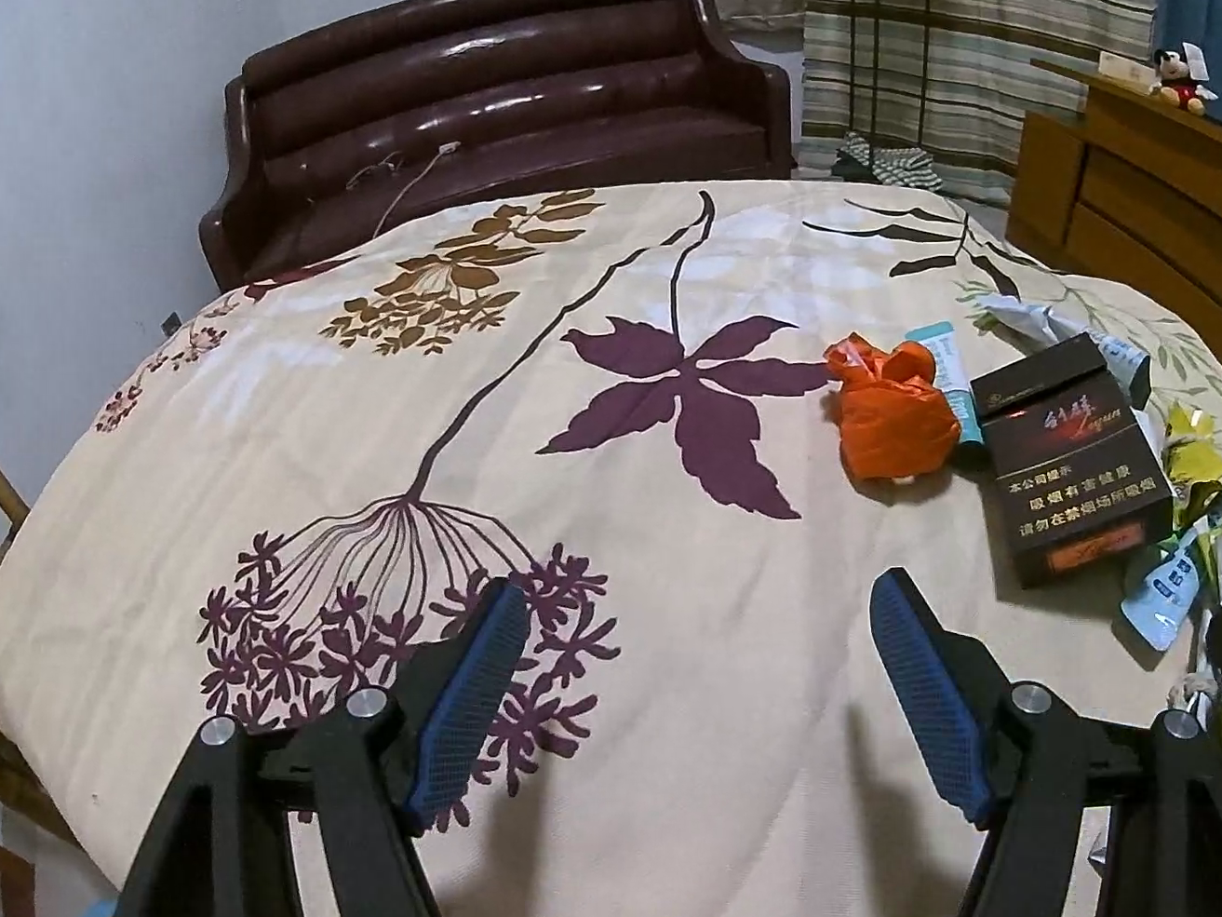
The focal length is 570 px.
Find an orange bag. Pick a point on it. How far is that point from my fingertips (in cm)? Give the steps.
Where the fingertips would meet: pixel (696, 589), depth ≈ 13.1 cm
Orange bag: pixel (893, 420), depth ≈ 17.8 cm
Forward = object depth − fingertip depth = 17.8 − 13.1 = 4.7 cm
Right of the fingertips ≈ 6.4 cm
Down from the fingertips ≈ -4.1 cm
Total distance = √(forward² + right² + down²) = √(4.7² + 6.4² + (-4.1)²) = 8.9 cm
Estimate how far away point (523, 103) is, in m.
1.66
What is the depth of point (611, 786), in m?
0.12
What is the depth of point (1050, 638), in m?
0.14
